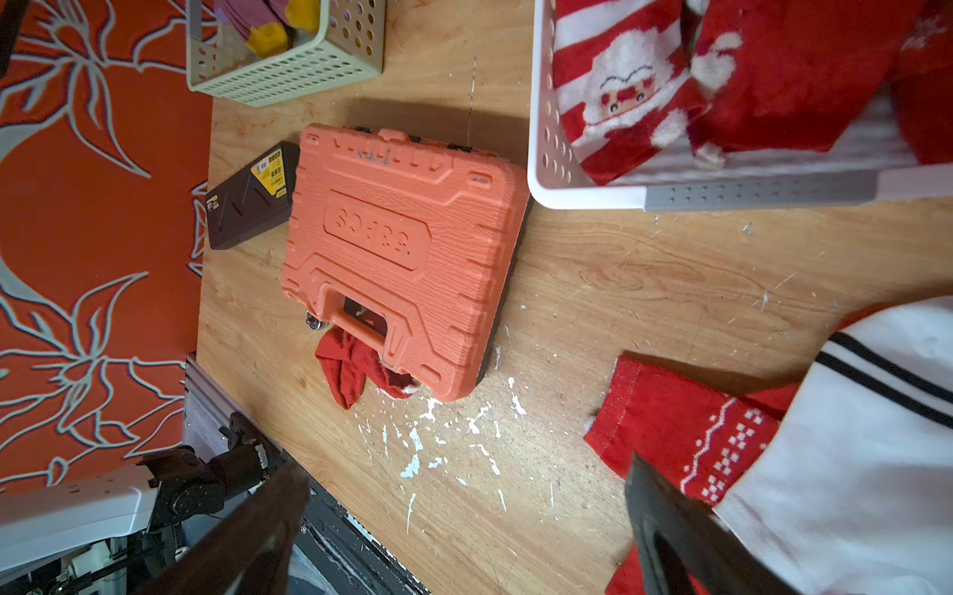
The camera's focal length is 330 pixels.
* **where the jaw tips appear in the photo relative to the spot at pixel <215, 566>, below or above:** Above
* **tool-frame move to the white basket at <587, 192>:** 2.6 inches right; 2.0 inches up; 4.9 inches forward
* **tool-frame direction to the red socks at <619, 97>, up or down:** Up
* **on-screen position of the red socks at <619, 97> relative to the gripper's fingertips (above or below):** Above
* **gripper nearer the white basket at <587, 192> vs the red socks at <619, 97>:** The white basket
